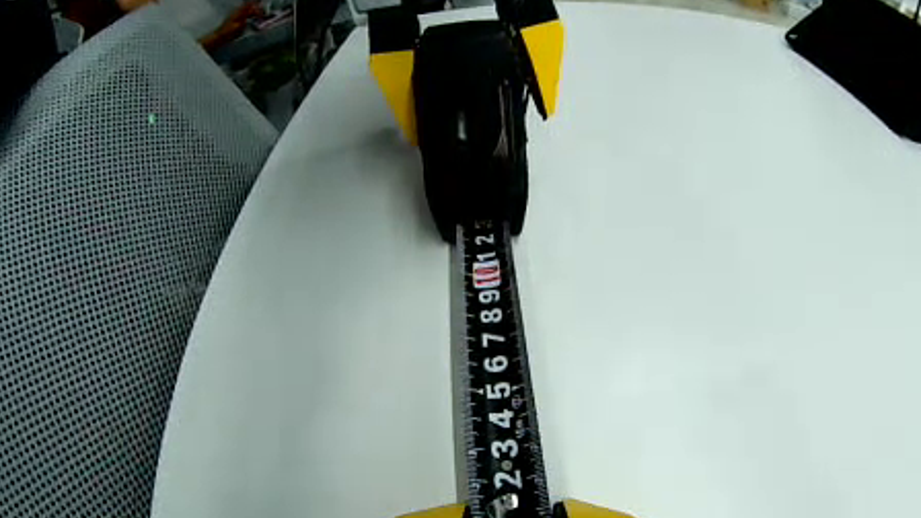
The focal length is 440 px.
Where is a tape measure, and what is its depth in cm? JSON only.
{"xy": [494, 383], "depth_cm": 14.2}
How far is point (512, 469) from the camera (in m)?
0.122
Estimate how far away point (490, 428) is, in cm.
13.2
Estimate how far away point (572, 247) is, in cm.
19.0
